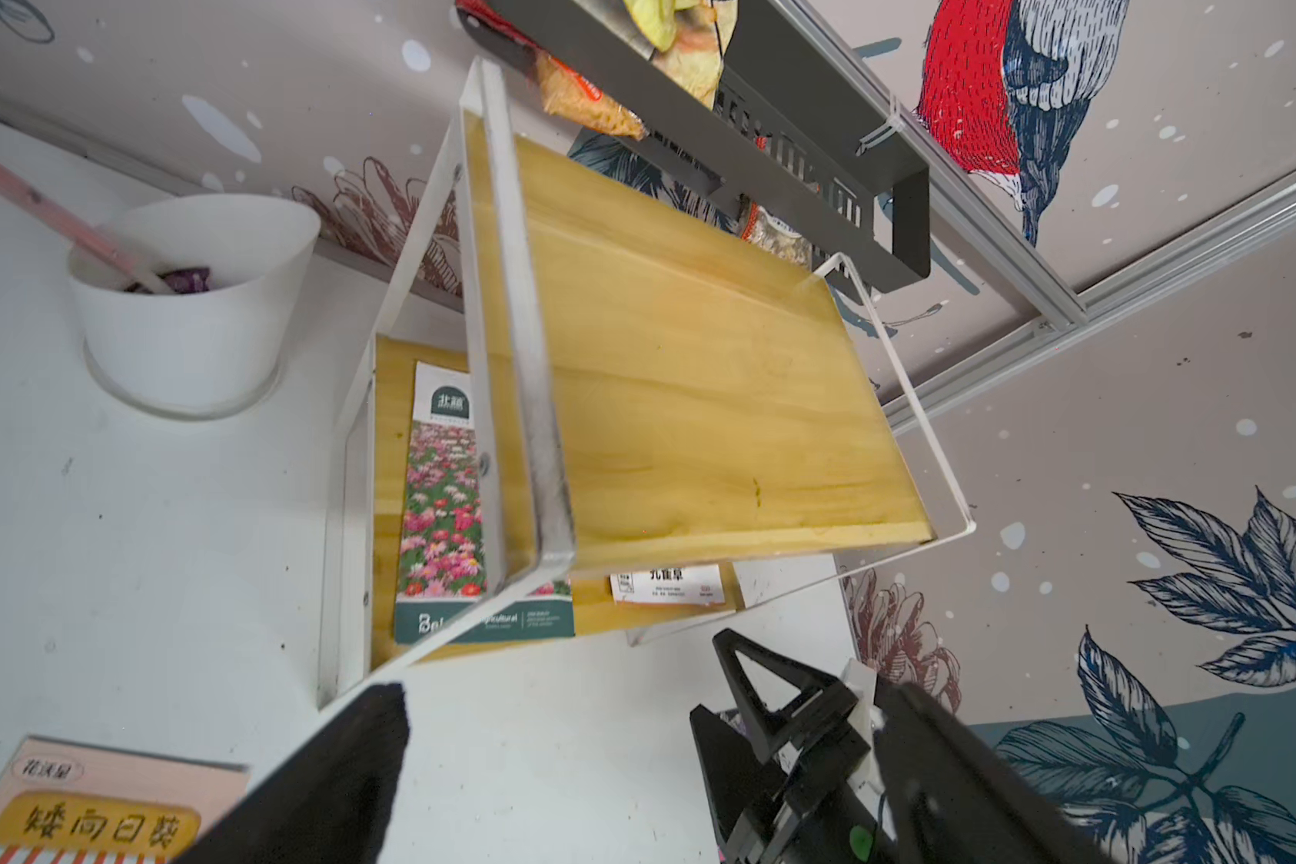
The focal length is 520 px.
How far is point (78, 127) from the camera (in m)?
0.466
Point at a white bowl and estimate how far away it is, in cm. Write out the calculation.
Position in the image: (184, 354)
Endpoints: (145, 409), (208, 194)
Size in the image = √((208 - 145)² + (409 - 194)²) = 224 px
Actual size ≈ 15.2 cm
Depth = focal length × actual size / size in the image = 520 × 15.2 / 224 = 35.3 cm
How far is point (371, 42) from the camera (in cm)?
44.2
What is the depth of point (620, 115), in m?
0.328
